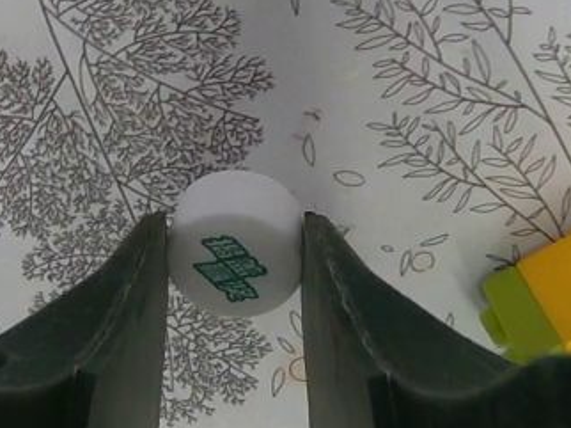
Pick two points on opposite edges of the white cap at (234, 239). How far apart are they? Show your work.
Physical size ≈ 3.1 cm
Edges: (232, 315), (236, 171)
Size in pixels = √((236 - 232)² + (315 - 171)²) = 144 px
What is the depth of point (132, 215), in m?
0.174
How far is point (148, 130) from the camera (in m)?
0.165
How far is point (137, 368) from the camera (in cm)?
8.4
